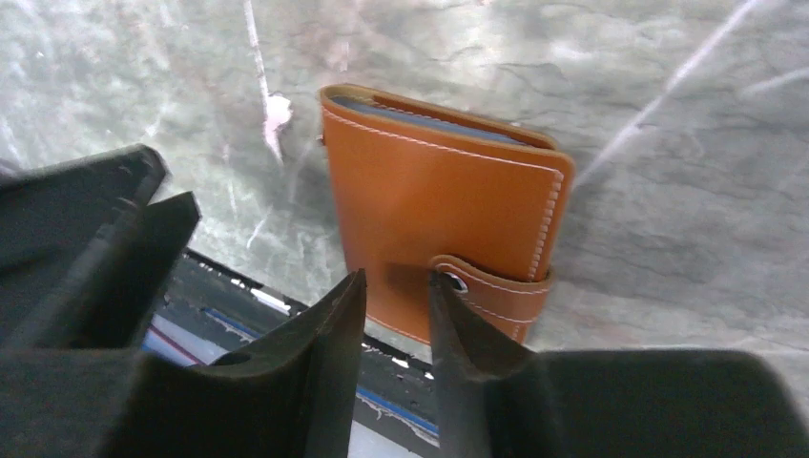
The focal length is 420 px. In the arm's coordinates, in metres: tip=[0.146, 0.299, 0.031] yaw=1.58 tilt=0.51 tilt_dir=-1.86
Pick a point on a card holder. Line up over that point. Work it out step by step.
Card holder: pixel (450, 180)
Spot straight below the gripper: (398, 275)
Offset right in the image ≈ 0.017 m
Offset up in the image ≈ 0.047 m
Image right, in the arm's axes = (cos(yaw), sin(yaw)) = (cos(1.58), sin(1.58)) = (-0.009, 1.000)
Image up, in the arm's axes = (-sin(yaw), cos(yaw)) = (-1.000, -0.009)
Move = offset right · image right + offset up · image up = 0.017 · (-0.009, 1.000) + 0.047 · (-1.000, -0.009) = (-0.047, 0.017) m
Target = tip + move = (0.146, 0.299) + (-0.047, 0.017) = (0.099, 0.316) m
Distance to move = √((-0.047)² + 0.017²) = 0.050 m
Lined up already (within 0.02 m)? 0.050 ≥ 0.02, so no
